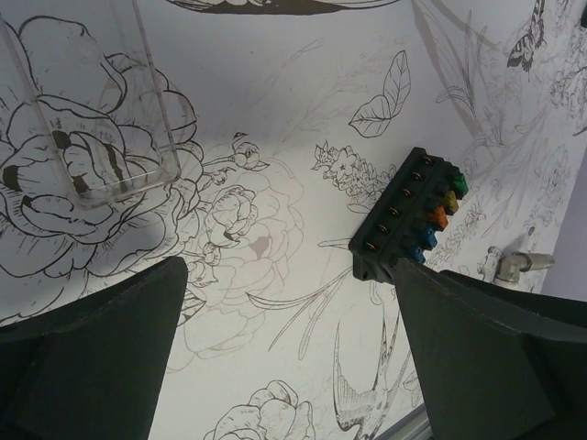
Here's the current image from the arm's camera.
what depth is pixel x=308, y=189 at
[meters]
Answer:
0.208
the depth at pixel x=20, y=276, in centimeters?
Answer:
12.8
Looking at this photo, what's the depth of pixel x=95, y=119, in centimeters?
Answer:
13.0
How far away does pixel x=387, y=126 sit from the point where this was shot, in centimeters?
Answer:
23.9
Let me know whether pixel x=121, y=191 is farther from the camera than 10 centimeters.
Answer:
Yes.
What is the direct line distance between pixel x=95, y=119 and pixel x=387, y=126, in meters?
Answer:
0.176
